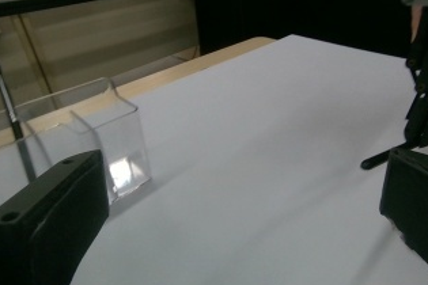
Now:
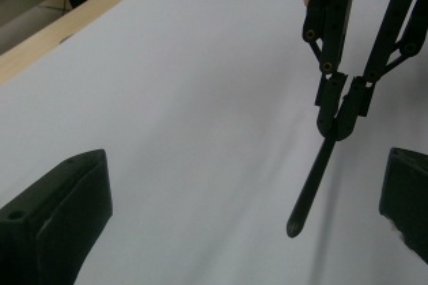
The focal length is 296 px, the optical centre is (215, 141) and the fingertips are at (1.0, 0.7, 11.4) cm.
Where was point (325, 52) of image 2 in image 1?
[421, 75]
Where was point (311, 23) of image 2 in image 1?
[414, 55]
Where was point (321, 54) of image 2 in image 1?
[417, 78]
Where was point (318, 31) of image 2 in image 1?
[418, 61]
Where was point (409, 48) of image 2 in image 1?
out of view
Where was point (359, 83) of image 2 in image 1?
out of view
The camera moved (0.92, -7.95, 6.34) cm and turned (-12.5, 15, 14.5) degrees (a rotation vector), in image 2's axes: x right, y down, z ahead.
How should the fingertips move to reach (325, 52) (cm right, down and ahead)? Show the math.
Match in image 1: (421, 75)
Lens distortion: small
Corrected for the turn = (421, 75) rotated by (12.5, -15, -14.5) degrees = (306, -23)
Shift in y = -23 - 52 = -75 px
Pixels from centre = -23 - 141 = -164 px
Depth = (focal length * move down - pixels from centre * move ahead) / shift = (296 * (-7.95) - (-164) * 6.34) / (-75) = (-2353.2 - (-1039.76)) / (-75) = -1313.44 / (-75) = 17.5 cm
Right of the camera = (x - centre x) * depth / focal length = (325 - 215) * 17.5 / 296 = 6.5 cm
Down from the camera = (y - centre y) * depth / focal length = (52 - 141) * 17.5 / 296 = -5.3 cm
From the fingertips = (right, down, depth) - fingertips = (6.5, -5.3, 17.5) - (1.0, 0.7, 11.4) = (5.5, -6.0, 6.1) cm
If I closed now, would that point be between the fingertips? no
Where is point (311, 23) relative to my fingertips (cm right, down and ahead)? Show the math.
Match in image 1: (414, 55)
Lens distortion: small
Corrected for the turn = (414, 55) rotated by (12.5, -15, -14.5) degrees = (297, -43)
Shift in y = -43 - 23 = -66 px
Pixels from centre = -43 - 141 = -184 px
Depth = (focal length * move down - pixels from centre * move ahead) / shift = (296 * (-7.95) - (-184) * 6.34) / (-66) = (-2353.2 - (-1166.56)) / (-66) = -1186.64 / (-66) = 18.0 cm
Right of the camera = (x - centre x) * depth / focal length = (311 - 215) * 18.0 / 296 = 5.8 cm
Down from the camera = (y - centre y) * depth / focal length = (23 - 141) * 18.0 / 296 = -7.2 cm
From the fingertips = (right, down, depth) - fingertips = (5.8, -7.2, 18.0) - (1.0, 0.7, 11.4) = (4.8, -7.9, 6.6) cm
If I closed now, would that point be between the fingertips? no
